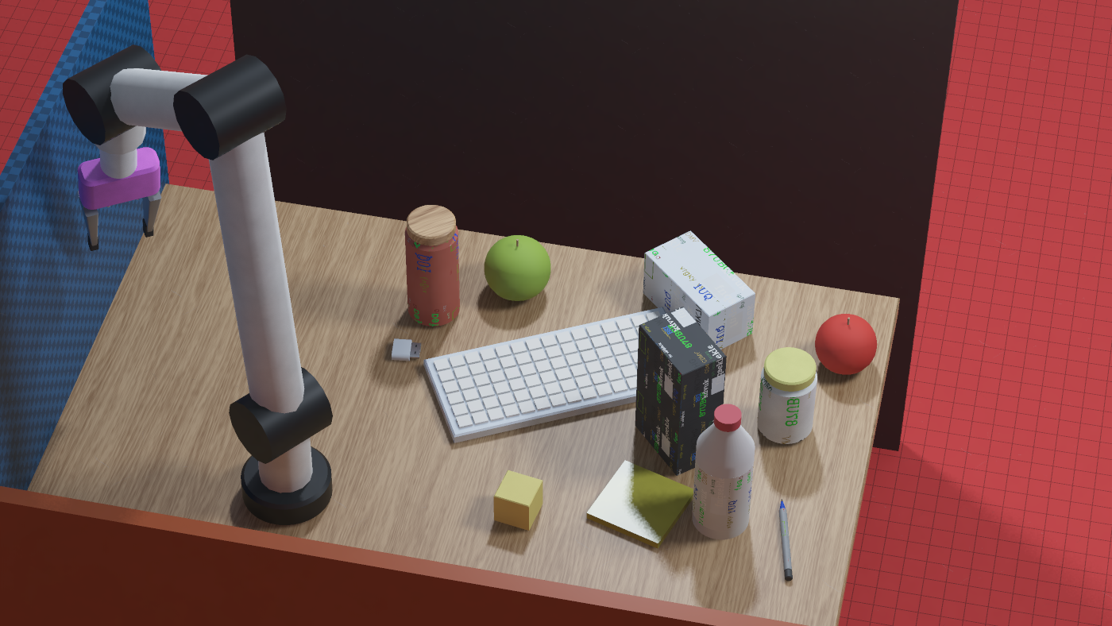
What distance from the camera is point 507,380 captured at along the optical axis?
11.584 feet

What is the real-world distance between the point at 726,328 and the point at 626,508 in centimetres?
29.0

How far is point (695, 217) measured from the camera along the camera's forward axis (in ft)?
13.52

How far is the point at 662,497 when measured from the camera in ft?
11.19

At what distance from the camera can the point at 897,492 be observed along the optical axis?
14.131 ft

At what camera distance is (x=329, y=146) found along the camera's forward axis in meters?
4.17

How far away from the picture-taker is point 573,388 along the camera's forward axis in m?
3.52

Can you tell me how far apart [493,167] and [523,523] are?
875mm

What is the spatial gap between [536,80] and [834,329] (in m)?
0.68

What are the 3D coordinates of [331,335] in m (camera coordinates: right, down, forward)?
(-0.270, 0.027, 3.600)

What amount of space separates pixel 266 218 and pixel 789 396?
671mm

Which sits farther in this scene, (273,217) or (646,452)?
(646,452)

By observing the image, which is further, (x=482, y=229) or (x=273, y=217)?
(x=482, y=229)

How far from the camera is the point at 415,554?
3362 mm

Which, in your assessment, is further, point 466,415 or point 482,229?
point 482,229

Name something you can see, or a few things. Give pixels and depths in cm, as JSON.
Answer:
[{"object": "block", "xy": [518, 500], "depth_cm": 336.2}, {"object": "tile", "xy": [641, 504], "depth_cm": 340.4}]

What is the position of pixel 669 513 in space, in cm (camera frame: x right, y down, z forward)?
(12.8, 22.8, 339.4)

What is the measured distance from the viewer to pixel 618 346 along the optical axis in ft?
11.70
